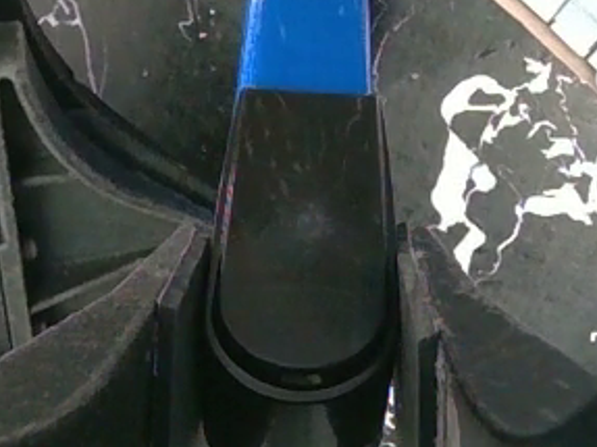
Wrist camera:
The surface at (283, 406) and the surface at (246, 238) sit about 2.4 cm from each other.
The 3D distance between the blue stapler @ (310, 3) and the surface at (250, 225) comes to 7.1 cm.
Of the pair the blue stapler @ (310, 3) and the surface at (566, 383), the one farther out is the blue stapler @ (310, 3).
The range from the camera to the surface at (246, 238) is 13.2 cm.
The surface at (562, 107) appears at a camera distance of 24.3 cm.
